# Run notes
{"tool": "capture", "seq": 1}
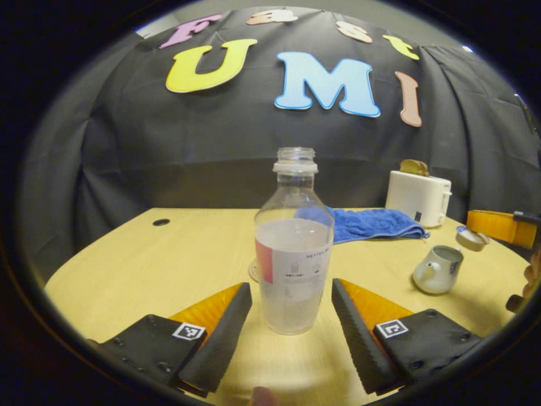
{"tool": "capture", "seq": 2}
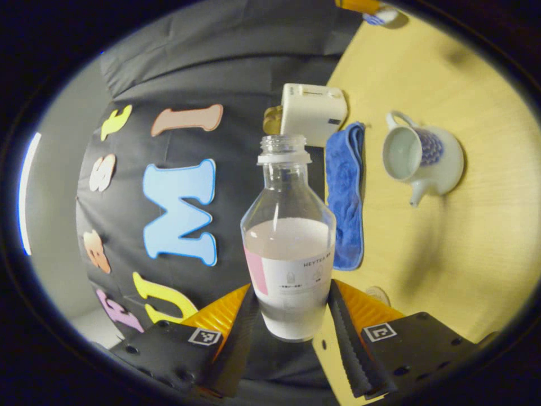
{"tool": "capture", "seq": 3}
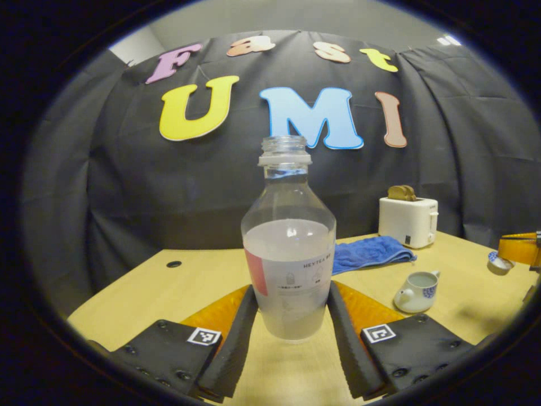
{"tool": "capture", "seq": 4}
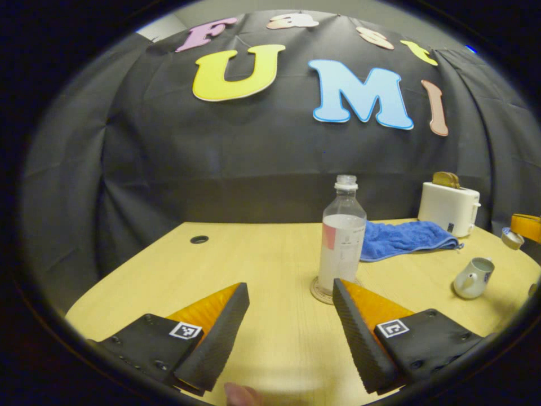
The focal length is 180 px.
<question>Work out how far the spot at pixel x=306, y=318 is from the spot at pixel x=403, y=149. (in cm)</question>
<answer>About 66 centimeters.</answer>
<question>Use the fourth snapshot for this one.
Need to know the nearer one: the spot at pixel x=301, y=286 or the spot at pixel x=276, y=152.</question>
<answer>The spot at pixel x=301, y=286 is the nearer one.</answer>
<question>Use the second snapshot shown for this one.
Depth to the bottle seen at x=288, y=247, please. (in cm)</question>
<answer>Around 9 centimeters.</answer>
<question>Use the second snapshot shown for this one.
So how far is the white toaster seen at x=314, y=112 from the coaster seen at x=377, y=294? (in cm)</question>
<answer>~47 centimeters</answer>
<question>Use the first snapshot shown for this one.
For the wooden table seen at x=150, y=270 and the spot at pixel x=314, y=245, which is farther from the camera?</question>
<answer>My answer is the wooden table seen at x=150, y=270.</answer>
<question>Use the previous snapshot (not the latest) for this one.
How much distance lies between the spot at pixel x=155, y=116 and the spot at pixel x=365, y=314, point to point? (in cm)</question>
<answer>It's about 88 centimeters.</answer>
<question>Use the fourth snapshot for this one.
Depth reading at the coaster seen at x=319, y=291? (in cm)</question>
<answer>26 centimeters from the camera.</answer>
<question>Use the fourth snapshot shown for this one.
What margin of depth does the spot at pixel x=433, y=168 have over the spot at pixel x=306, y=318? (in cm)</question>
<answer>It's 29 centimeters farther away.</answer>
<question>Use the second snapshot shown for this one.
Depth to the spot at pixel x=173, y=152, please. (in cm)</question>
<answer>The spot at pixel x=173, y=152 sits about 59 centimeters away.</answer>
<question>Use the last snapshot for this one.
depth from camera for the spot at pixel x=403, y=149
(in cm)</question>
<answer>Estimated at 49 centimeters.</answer>
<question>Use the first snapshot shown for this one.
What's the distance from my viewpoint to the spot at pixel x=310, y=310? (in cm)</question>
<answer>The depth is 14 centimeters.</answer>
